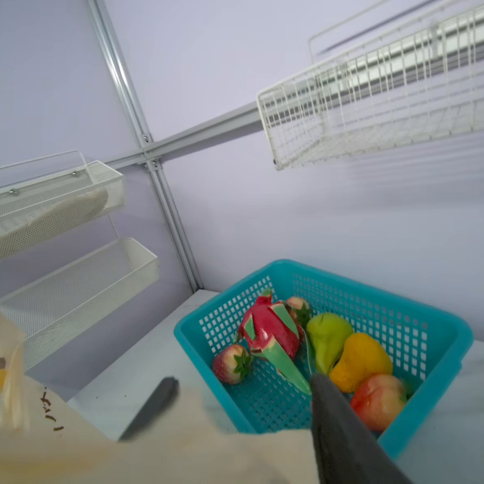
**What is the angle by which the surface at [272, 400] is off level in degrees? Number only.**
3

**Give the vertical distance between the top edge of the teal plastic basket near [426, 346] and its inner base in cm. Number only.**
10.2

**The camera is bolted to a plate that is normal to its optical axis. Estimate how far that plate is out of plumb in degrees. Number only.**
20

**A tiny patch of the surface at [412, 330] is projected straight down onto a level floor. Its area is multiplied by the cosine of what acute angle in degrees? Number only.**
76

